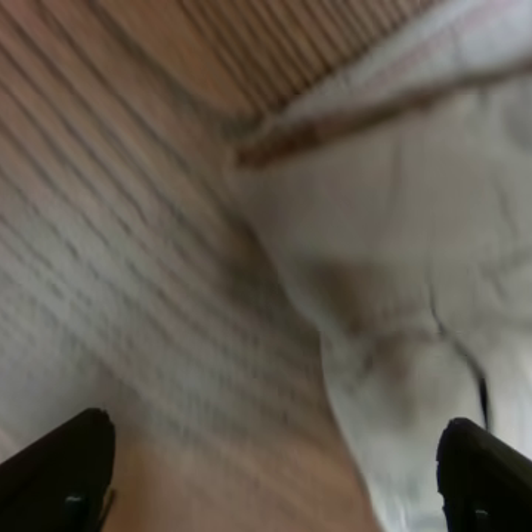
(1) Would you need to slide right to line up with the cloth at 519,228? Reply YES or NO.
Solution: YES.
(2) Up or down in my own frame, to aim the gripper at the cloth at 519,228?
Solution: Up.
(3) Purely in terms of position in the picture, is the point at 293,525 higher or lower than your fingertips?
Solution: Lower.
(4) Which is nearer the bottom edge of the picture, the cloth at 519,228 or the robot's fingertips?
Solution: The robot's fingertips.
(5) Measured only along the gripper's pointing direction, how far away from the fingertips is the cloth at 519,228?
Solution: 49mm.
